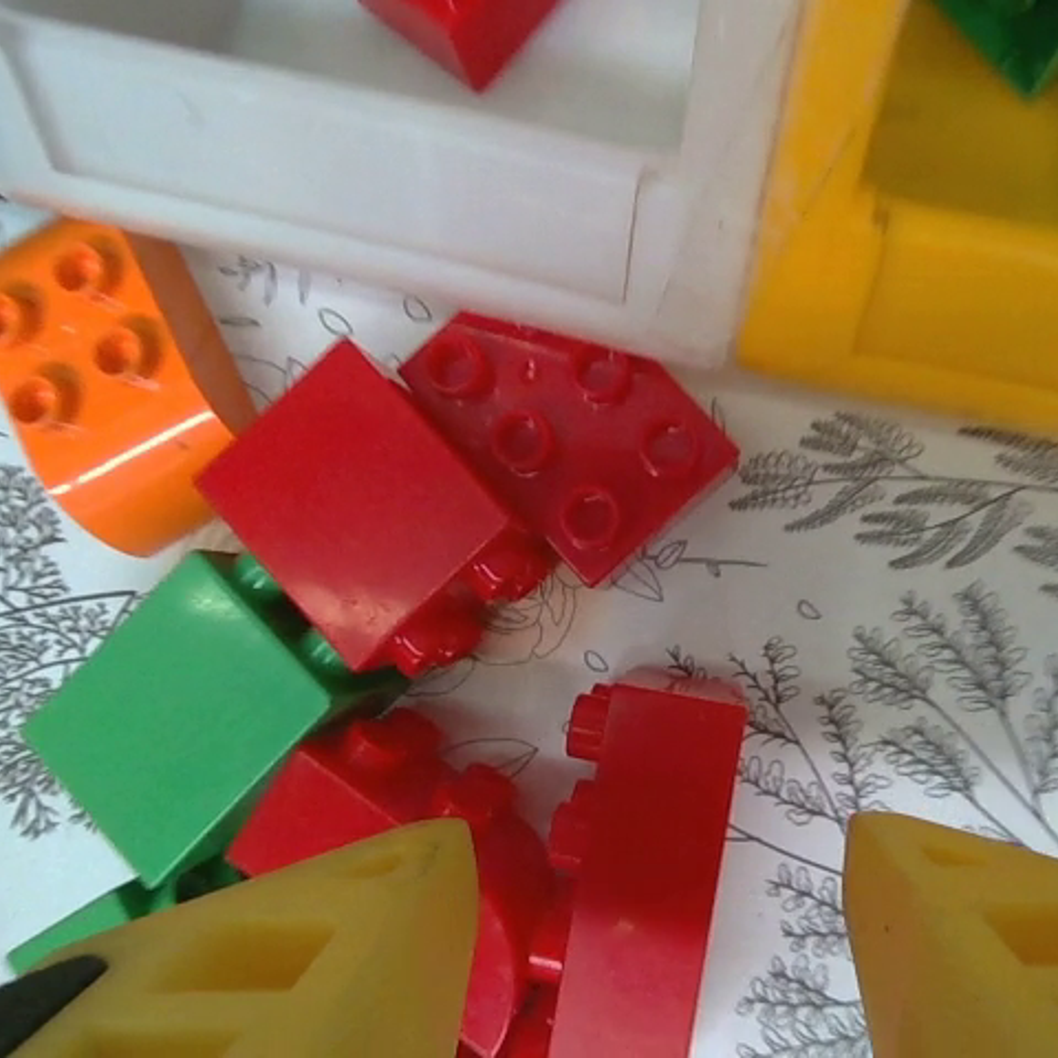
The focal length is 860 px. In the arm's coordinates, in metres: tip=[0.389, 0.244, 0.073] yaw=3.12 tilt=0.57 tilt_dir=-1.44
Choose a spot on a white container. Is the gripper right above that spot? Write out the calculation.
White container: at (583, 197)
Where the gripper would land: (675, 812)
Gap right in the image ~ -0.010 m
Gap up in the image ~ 0.081 m
Image right, in the arm's axes = (cos(yaw), sin(yaw)) = (cos(3.12), sin(3.12)) = (-1.000, 0.022)
Image up, in the arm's axes = (-sin(yaw), cos(yaw)) = (-0.022, -1.000)
Move = gap right * image right + gap up * image up = -0.010 * (-1.000, 0.022) + 0.081 * (-0.022, -1.000) = (0.008, -0.081) m
Target = tip + move = (0.389, 0.244) + (0.008, -0.081) = (0.397, 0.163) m
Distance to move = sqrt(0.008**2 + (-0.081)**2) = 0.081 m
Lined up (within 0.02 m)? 0.081 >= 0.02, so no
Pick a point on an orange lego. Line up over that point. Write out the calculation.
Orange lego: at (98, 336)
Where the gripper would land: (675, 812)
Gap right in the image ~ -0.094 m
Gap up in the image ~ 0.074 m
Image right, in the arm's axes = (cos(yaw), sin(yaw)) = (cos(3.12), sin(3.12)) = (-1.000, 0.022)
Image up, in the arm's axes = (-sin(yaw), cos(yaw)) = (-0.022, -1.000)
Move = gap right * image right + gap up * image up = -0.094 * (-1.000, 0.022) + 0.074 * (-0.022, -1.000) = (0.092, -0.076) m
Target = tip + move = (0.389, 0.244) + (0.092, -0.076) = (0.481, 0.168) m
Distance to move = sqrt(0.092**2 + (-0.076)**2) = 0.119 m
Already lined up (within 0.02 m)? 0.119 >= 0.02, so no
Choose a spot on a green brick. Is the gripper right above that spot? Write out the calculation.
Green brick: at (166, 737)
Where the gripper would land: (675, 812)
Gap right in the image ~ -0.073 m
Gap up in the image ~ 0.010 m
Image right, in the arm's axes = (cos(yaw), sin(yaw)) = (cos(3.12), sin(3.12)) = (-1.000, 0.022)
Image up, in the arm's axes = (-sin(yaw), cos(yaw)) = (-0.022, -1.000)
Move = gap right * image right + gap up * image up = -0.073 * (-1.000, 0.022) + 0.010 * (-0.022, -1.000) = (0.073, -0.012) m
Target = tip + move = (0.389, 0.244) + (0.073, -0.012) = (0.462, 0.232) m
Distance to move = sqrt(0.073**2 + (-0.012)**2) = 0.074 m
Lined up (within 0.02 m)? 0.074 >= 0.02, so no
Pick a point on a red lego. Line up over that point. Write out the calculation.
Red lego: at (382, 534)
Where the gripper would land: (675, 812)
Gap right in the image ~ -0.041 m
Gap up in the image ~ 0.038 m
Image right, in the arm's axes = (cos(yaw), sin(yaw)) = (cos(3.12), sin(3.12)) = (-1.000, 0.022)
Image up, in the arm's axes = (-sin(yaw), cos(yaw)) = (-0.022, -1.000)
Move = gap right * image right + gap up * image up = -0.041 * (-1.000, 0.022) + 0.038 * (-0.022, -1.000) = (0.040, -0.039) m
Target = tip + move = (0.389, 0.244) + (0.040, -0.039) = (0.429, 0.205) m
Distance to move = sqrt(0.040**2 + (-0.039)**2) = 0.056 m
Already lined up (within 0.02 m)? 0.056 >= 0.02, so no
